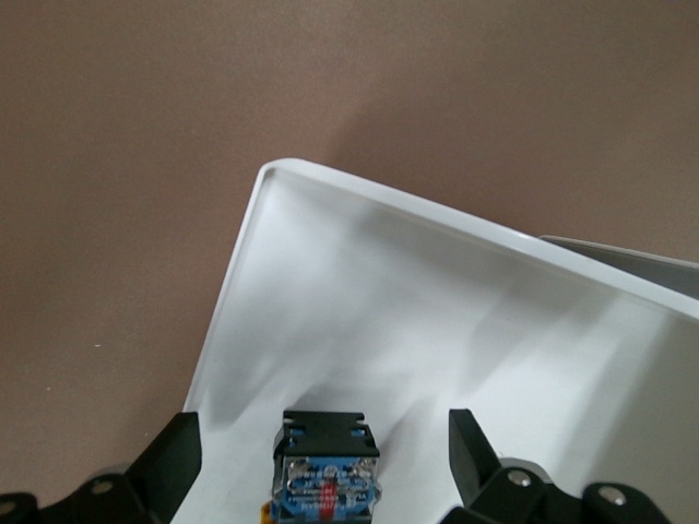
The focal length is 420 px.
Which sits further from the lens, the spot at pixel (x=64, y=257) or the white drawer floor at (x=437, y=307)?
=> The spot at pixel (x=64, y=257).
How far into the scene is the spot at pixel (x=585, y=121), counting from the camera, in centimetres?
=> Approximately 24.5 centimetres.
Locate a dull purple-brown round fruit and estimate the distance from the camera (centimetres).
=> No dull purple-brown round fruit in this image.
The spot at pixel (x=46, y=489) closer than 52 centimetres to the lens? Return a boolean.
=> True
